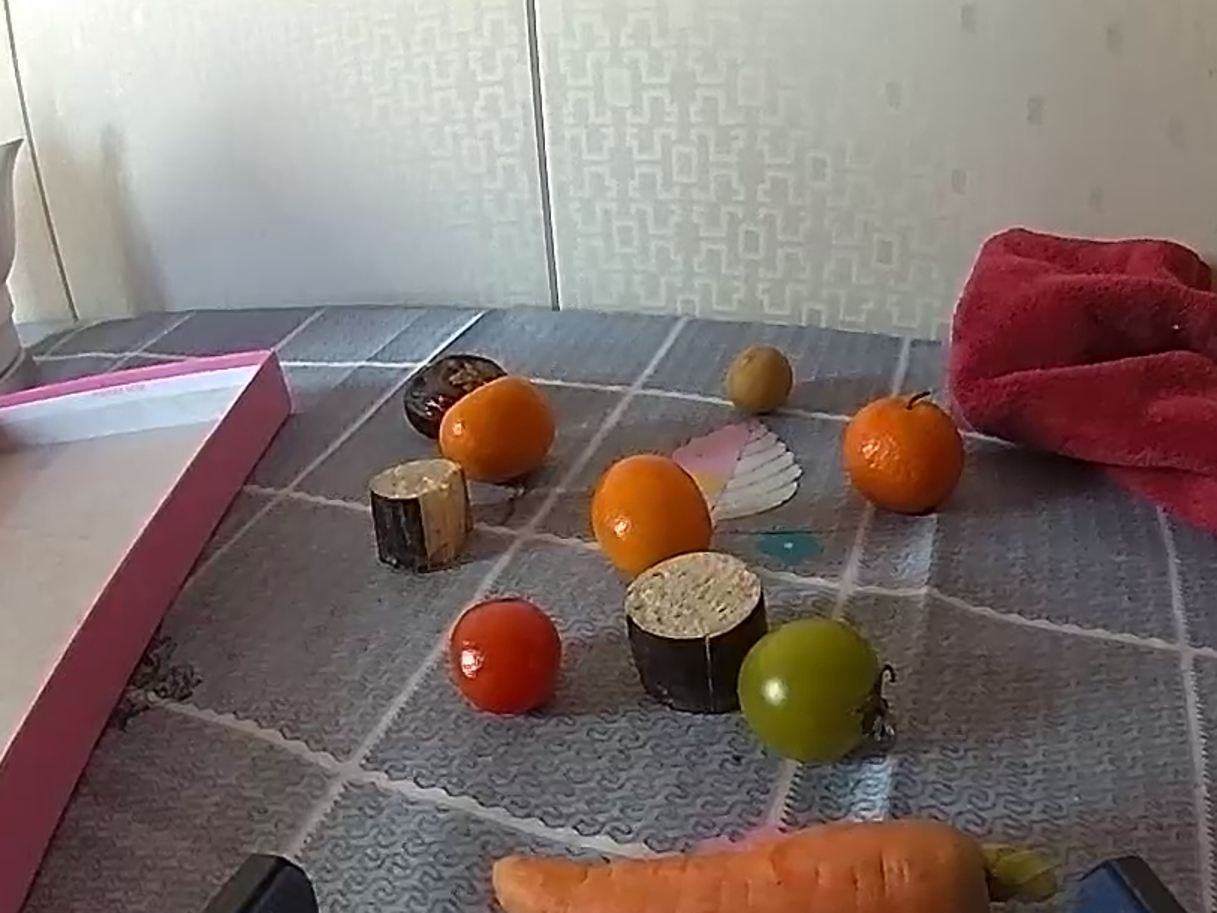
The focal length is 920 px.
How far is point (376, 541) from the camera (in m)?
0.293
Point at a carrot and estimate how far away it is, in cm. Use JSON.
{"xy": [759, 897], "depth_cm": 16.1}
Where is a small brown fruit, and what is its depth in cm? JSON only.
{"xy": [759, 376], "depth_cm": 33.9}
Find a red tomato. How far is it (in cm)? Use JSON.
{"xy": [506, 656], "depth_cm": 22.2}
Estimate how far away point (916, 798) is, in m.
0.203
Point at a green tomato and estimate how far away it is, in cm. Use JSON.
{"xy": [810, 689], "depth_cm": 20.2}
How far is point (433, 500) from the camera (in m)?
0.271
